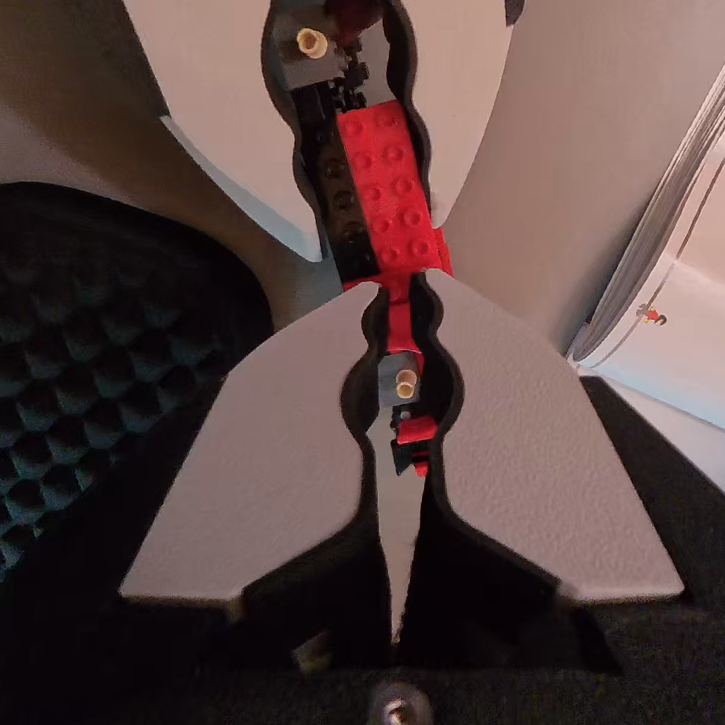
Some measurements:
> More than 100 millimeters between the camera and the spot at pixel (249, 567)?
No.
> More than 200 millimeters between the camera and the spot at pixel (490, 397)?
No.
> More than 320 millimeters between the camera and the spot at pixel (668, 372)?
No.
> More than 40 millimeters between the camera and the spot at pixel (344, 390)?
Yes.
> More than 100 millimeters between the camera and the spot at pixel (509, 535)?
No.
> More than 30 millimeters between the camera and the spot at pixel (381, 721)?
Yes.
